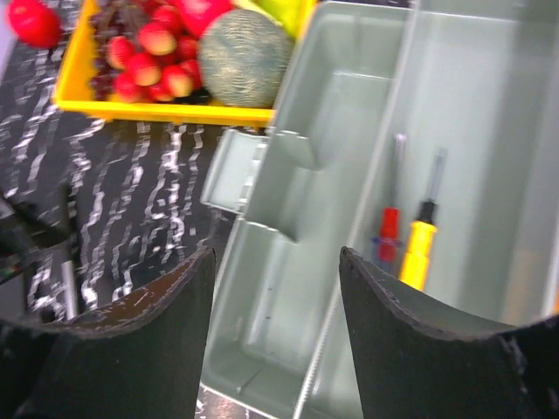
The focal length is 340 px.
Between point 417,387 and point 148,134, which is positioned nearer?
point 417,387

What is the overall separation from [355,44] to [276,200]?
0.216 meters

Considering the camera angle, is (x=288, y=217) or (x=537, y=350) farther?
(x=288, y=217)

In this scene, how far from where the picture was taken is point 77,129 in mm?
563

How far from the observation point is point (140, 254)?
0.488 meters

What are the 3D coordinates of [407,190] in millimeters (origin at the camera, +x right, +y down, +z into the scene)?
(104, -19, 284)

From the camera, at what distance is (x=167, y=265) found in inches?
18.71

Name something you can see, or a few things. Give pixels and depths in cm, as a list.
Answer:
- yellow screwdriver [418,257]: 26.1 cm
- red screwdriver [388,236]: 26.6 cm

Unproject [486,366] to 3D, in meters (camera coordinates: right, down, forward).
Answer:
(0.029, 0.022, 0.049)

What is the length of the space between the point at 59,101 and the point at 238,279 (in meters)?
0.395

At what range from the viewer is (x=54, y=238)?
40.2cm

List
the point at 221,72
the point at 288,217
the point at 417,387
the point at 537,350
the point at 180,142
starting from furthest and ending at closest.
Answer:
the point at 180,142 > the point at 288,217 > the point at 221,72 > the point at 417,387 > the point at 537,350

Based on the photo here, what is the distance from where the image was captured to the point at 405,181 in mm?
285

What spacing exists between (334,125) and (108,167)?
35.2 centimetres

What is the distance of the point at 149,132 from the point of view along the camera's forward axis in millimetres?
530

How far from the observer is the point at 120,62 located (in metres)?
0.426

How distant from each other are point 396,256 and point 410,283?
23 mm

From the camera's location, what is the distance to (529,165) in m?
0.273
